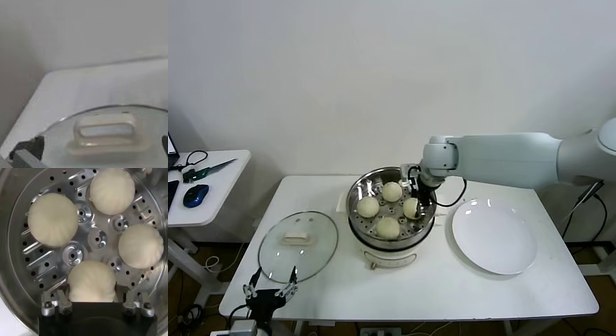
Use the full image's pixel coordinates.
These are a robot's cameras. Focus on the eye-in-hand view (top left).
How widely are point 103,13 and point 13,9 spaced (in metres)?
0.217

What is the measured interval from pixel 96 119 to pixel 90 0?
0.371 meters

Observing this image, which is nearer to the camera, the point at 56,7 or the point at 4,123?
the point at 56,7

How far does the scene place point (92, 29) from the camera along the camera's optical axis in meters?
0.702

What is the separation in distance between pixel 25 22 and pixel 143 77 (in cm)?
31.5

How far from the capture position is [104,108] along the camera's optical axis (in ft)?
1.764

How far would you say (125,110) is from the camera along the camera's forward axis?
0.516 metres

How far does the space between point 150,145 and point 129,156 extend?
3.6cm

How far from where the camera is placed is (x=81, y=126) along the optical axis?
38.8 cm

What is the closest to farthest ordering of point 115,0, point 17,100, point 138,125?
1. point 138,125
2. point 115,0
3. point 17,100

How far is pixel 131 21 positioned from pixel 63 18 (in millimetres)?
161

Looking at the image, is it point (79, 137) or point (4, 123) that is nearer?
point (79, 137)

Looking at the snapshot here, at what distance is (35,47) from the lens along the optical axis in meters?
0.741

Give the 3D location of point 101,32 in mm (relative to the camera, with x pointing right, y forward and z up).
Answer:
(42, 702, 123)

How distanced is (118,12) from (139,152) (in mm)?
372

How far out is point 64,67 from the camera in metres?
0.752

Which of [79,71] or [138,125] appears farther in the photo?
[79,71]

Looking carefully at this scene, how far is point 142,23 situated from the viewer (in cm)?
68.0

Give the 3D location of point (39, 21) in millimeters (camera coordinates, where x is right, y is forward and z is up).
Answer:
(-107, 711, 151)

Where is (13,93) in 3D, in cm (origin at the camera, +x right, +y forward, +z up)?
(-19.0, 80.2, -2.5)

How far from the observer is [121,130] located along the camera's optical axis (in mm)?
390

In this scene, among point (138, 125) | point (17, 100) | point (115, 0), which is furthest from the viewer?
point (17, 100)

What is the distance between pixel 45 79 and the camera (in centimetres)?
71.6
